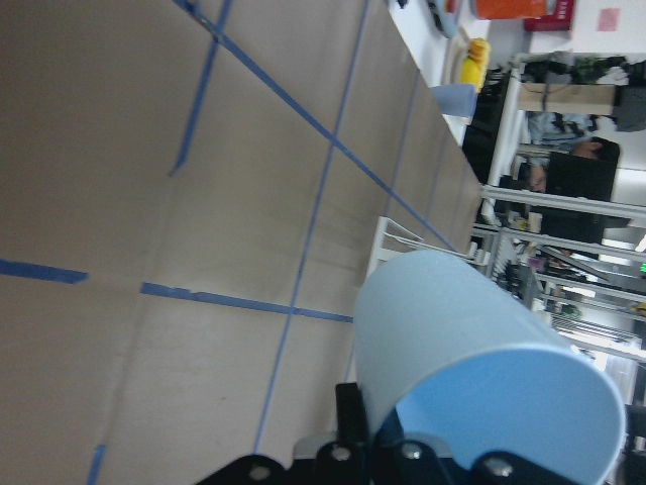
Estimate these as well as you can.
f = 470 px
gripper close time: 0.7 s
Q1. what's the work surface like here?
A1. It's a flat tan surface marked with lines of blue tape.

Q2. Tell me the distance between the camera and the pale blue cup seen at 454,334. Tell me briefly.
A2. About 12.9 centimetres from the camera.

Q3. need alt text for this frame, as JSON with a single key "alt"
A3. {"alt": "Wrist camera view of a light blue cup at a gripper, above a tan surface marked with blue lines"}

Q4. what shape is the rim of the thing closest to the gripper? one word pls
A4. Round

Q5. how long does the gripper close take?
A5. The gripper close takes 0.7 s.

